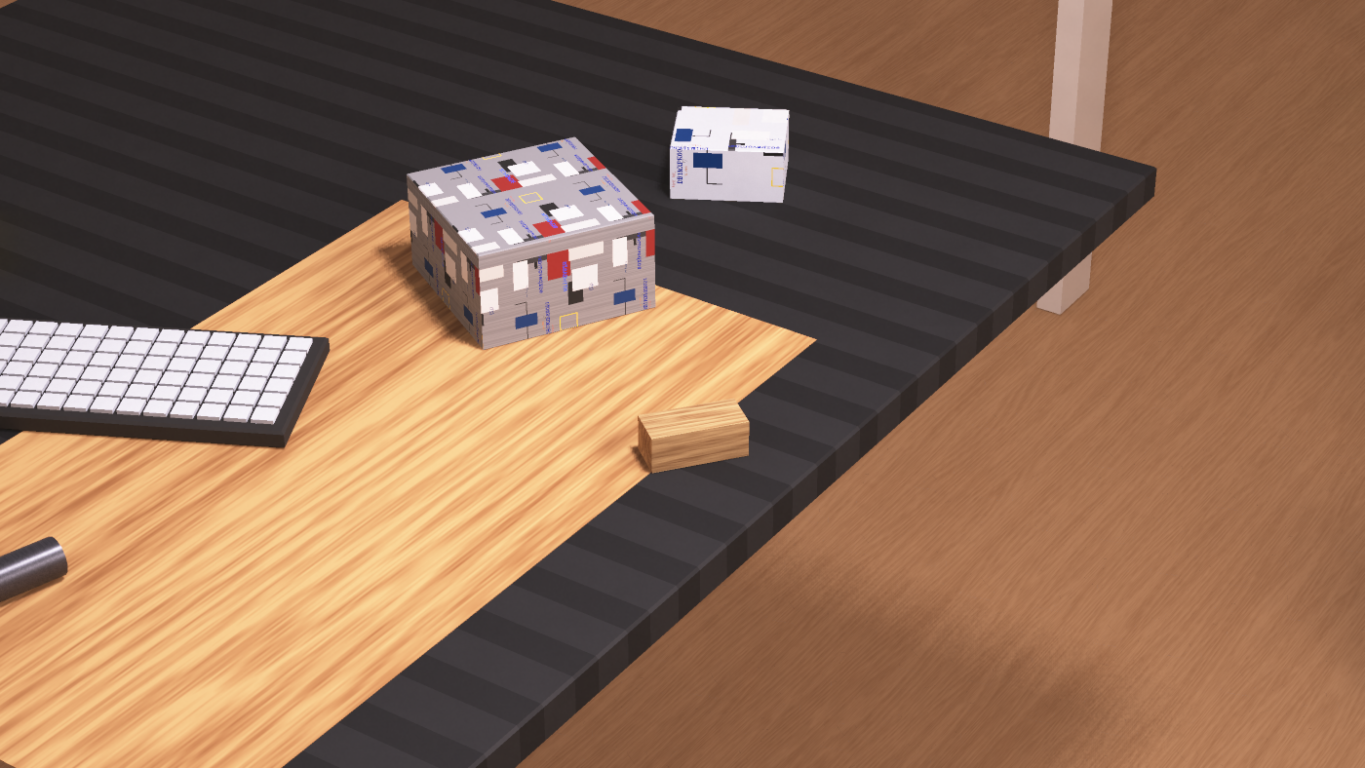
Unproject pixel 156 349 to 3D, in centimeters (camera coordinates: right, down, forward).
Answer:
(-37.7, -2.5, 197.1)

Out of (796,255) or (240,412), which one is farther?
(796,255)

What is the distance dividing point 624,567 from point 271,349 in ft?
1.174

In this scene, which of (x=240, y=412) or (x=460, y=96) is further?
(x=460, y=96)

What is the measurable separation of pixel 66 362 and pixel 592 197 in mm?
398

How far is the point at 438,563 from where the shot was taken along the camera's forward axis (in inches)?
69.83

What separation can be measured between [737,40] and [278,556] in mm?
2842

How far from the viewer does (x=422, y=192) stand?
2.042 m

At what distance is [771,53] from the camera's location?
4.477 metres

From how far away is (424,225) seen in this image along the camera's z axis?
205.7cm

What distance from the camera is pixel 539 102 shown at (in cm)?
235.0

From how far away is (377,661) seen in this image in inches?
66.41

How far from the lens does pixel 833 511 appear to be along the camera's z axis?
335.6cm

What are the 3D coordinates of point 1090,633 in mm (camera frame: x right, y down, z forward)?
(466, 284, 3143)

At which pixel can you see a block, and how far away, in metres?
[693, 435], 1.857 metres

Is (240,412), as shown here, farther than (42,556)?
Yes

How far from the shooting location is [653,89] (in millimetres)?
2371

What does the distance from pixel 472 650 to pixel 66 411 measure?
0.392 m
